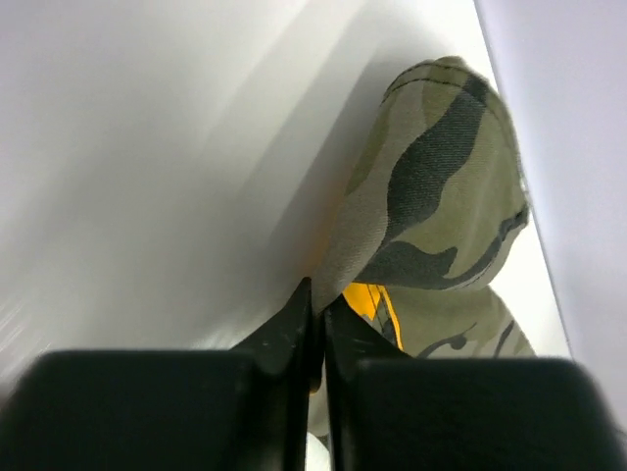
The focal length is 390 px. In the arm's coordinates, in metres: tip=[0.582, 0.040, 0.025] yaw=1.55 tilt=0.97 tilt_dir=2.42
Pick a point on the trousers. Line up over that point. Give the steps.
Trousers: at (441, 167)
Going straight down, the gripper lands at: (299, 280)
Error right in the image ≈ 0.023 m
Error up in the image ≈ 0.044 m
Image right, in the arm's axes = (cos(yaw), sin(yaw)) = (cos(1.55), sin(1.55)) = (0.021, 1.000)
Image up, in the arm's axes = (-sin(yaw), cos(yaw)) = (-1.000, 0.021)
Move = error right * image right + error up * image up = 0.023 * (0.021, 1.000) + 0.044 * (-1.000, 0.021) = (-0.044, 0.024) m
Goal = tip + move = (0.582, 0.040) + (-0.044, 0.024) = (0.538, 0.064) m
Distance to move = sqrt((-0.044)^2 + 0.024^2) = 0.050 m
Lined up already (within 0.02 m)? 0.050 >= 0.02, so no
